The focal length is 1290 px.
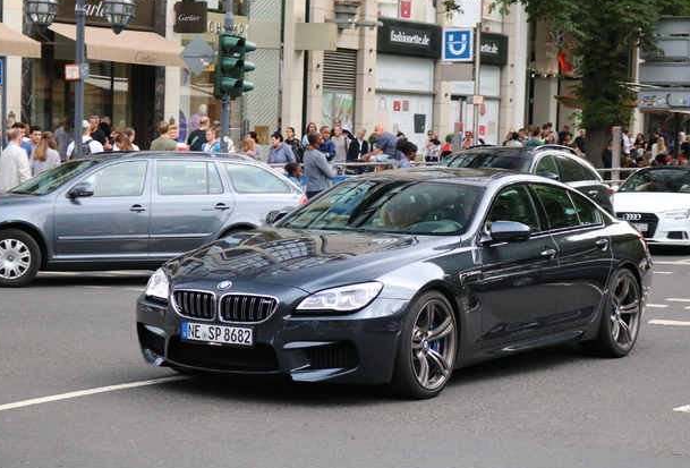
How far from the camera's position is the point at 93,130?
24212 mm

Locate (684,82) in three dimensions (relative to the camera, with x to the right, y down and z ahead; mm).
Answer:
(7810, -3488, 29543)

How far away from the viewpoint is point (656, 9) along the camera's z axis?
30445 millimetres

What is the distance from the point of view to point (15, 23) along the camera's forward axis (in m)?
27.4

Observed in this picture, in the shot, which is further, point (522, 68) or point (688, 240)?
point (522, 68)

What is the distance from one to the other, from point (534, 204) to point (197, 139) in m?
14.3

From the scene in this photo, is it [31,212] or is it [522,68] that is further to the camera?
[522,68]

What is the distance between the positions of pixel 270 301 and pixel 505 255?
187cm

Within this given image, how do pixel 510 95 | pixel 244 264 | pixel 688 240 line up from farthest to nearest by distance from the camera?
pixel 510 95
pixel 688 240
pixel 244 264

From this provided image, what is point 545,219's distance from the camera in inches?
354

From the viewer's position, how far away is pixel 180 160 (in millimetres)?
14755

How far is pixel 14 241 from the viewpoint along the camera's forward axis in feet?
45.4

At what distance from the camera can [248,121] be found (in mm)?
34992

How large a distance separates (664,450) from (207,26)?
1060 inches

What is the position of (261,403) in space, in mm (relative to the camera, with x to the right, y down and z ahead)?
(-482, 977, 7393)

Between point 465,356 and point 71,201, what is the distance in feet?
23.6

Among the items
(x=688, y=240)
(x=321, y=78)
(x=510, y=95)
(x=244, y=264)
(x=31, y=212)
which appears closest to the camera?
(x=244, y=264)

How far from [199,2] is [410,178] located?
23632 mm

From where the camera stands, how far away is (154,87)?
3158 centimetres

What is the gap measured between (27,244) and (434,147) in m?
22.2

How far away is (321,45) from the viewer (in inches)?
1396

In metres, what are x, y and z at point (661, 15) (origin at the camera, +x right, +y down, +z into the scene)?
(8.14, -5.63, 33.12)

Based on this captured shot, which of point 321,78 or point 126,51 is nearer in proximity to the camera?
point 126,51
